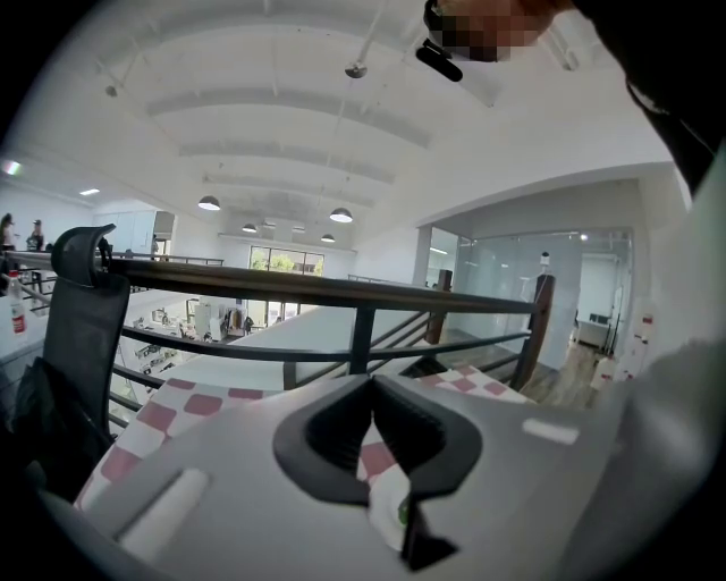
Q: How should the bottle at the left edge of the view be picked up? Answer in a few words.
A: Grip its middle gently, keep upright
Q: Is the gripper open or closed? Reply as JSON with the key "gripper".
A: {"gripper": "open"}
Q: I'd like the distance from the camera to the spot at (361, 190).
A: About 13.6ft.
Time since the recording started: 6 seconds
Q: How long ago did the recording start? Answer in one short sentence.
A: The recording started 6 seconds ago.
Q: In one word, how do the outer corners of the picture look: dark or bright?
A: Dark
